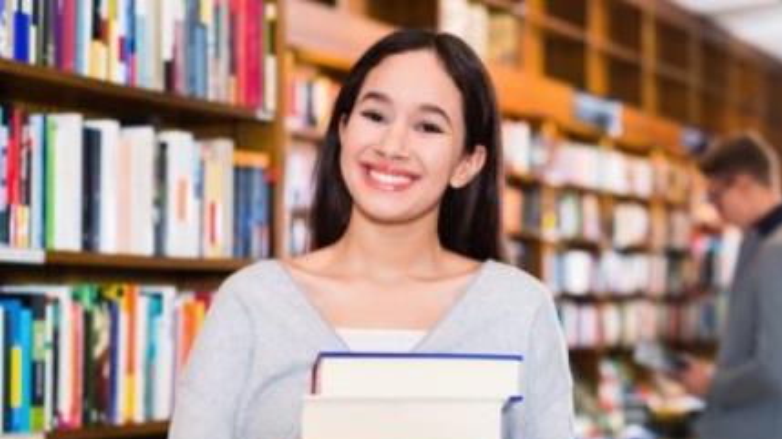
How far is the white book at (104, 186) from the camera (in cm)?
269.5
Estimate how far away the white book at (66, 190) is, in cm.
260.4
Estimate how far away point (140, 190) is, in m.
2.775
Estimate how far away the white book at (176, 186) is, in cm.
288.5
